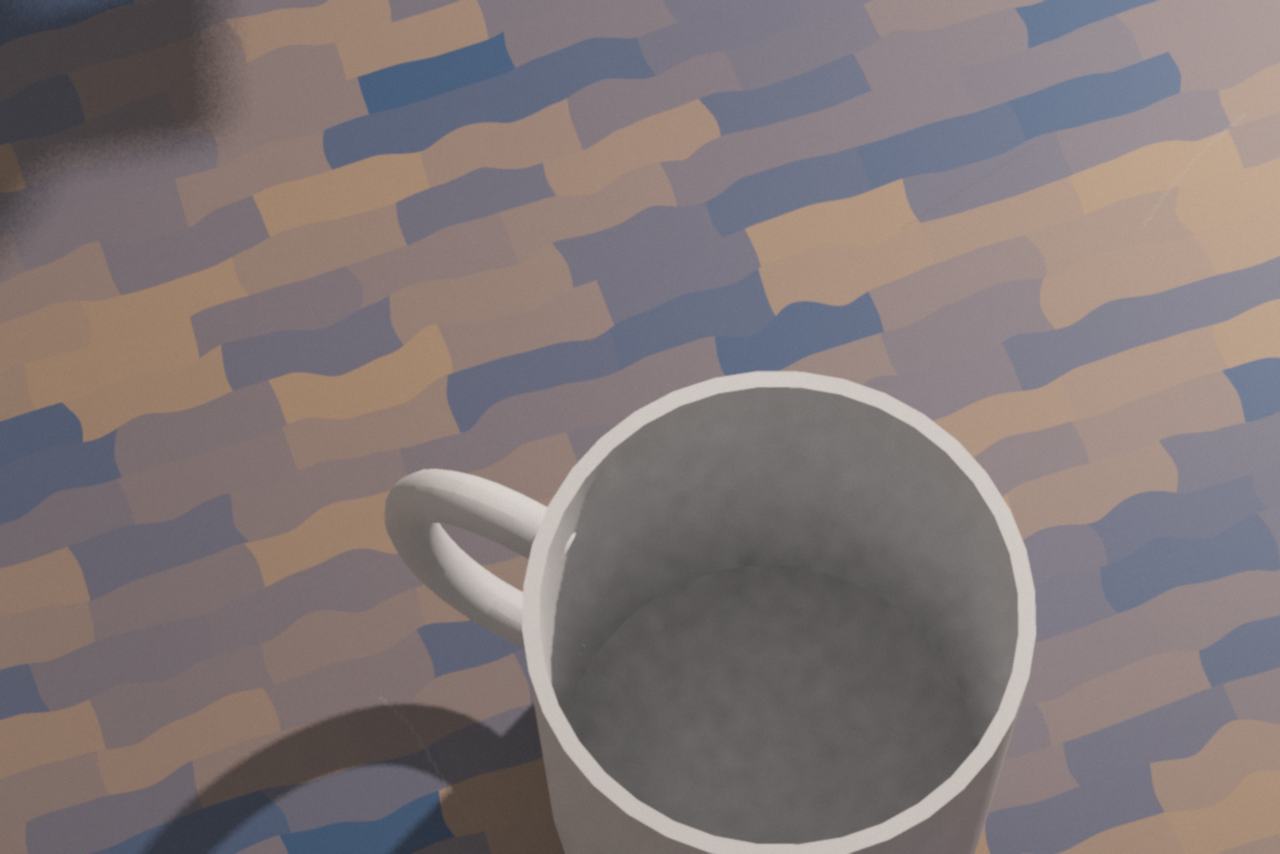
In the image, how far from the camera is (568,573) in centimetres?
65.2

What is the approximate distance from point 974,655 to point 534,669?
0.112 metres

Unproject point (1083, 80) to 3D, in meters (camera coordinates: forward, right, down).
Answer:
(0.767, 0.097, -0.075)

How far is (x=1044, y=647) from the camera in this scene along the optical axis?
723mm

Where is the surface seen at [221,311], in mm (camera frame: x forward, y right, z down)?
(752, -89, -25)

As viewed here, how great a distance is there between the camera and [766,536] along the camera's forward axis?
2.323ft

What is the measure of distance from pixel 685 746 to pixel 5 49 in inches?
8.61

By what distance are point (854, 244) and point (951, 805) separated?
0.591ft

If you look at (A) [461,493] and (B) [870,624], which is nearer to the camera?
(A) [461,493]

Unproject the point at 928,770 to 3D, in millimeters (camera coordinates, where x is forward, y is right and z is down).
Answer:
(710, 58, 69)

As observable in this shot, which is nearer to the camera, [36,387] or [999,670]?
[999,670]

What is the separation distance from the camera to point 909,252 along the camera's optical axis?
0.754 metres

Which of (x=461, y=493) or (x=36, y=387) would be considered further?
(x=36, y=387)

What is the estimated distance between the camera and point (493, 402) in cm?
74.4

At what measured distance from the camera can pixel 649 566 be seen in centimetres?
70.3

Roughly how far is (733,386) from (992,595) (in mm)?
64

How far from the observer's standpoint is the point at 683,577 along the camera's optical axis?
722mm

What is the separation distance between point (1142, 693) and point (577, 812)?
0.138 metres

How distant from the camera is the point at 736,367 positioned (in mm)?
746

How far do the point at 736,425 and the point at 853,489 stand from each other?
0.037 meters

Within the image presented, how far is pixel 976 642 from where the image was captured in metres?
0.680
